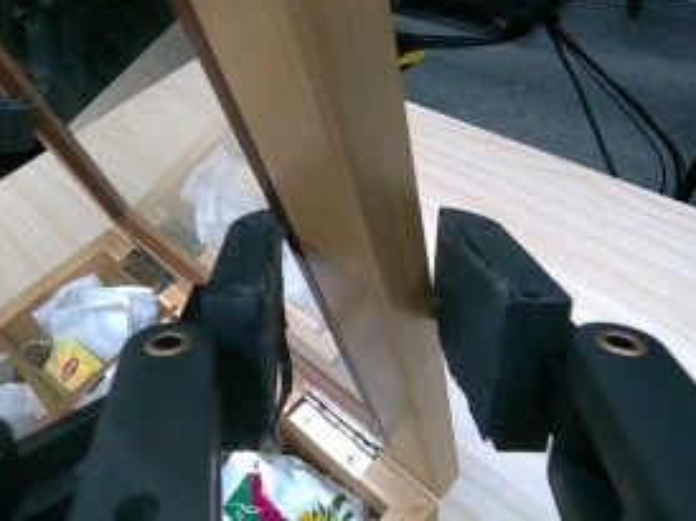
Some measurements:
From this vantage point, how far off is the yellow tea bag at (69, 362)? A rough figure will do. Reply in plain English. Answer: Estimated at 11 inches.
